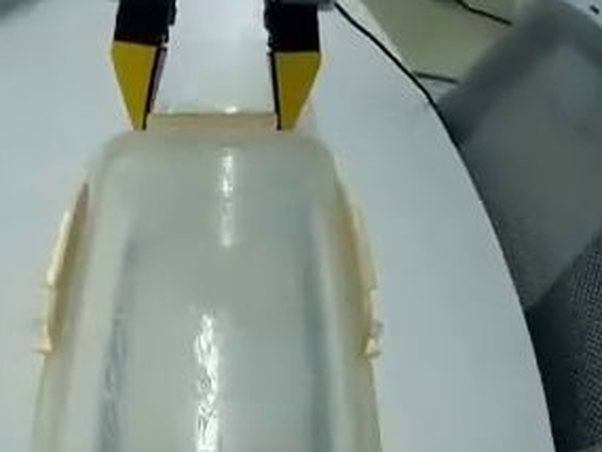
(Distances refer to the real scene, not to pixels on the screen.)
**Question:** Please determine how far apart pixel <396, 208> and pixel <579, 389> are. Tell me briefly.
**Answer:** Somewhere around 17.7 centimeters.

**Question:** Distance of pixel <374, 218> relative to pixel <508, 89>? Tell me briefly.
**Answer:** Estimated: 20.8 centimeters.

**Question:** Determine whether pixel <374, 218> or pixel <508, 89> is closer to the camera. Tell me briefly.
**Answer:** That's pixel <374, 218>.

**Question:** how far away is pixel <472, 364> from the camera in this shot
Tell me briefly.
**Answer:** Looks like 23.7 centimeters.

